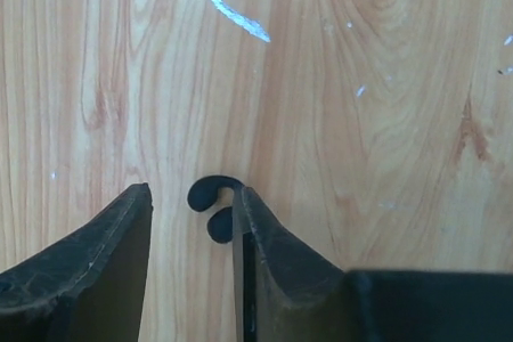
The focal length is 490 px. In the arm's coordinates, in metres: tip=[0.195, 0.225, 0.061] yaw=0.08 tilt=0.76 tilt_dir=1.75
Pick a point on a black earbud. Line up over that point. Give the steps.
Black earbud: at (219, 230)
Spot straight below the gripper: (203, 170)
Error right in the picture: about 0.006 m
Error up in the picture: about -0.025 m
Picture right, in the arm's axes = (cos(yaw), sin(yaw)) = (cos(0.08), sin(0.08)) = (0.997, 0.080)
Picture up, in the arm's axes = (-sin(yaw), cos(yaw)) = (-0.080, 0.997)
Move = error right * picture right + error up * picture up = 0.006 * (0.997, 0.080) + (-0.025) * (-0.080, 0.997) = (0.008, -0.024) m
Target = tip + move = (0.195, 0.225) + (0.008, -0.024) = (0.203, 0.201) m
Distance to move = sqrt(0.008^2 + (-0.024)^2) = 0.025 m
Lined up before the move (within 0.02 m)? 0.025 >= 0.02, so no
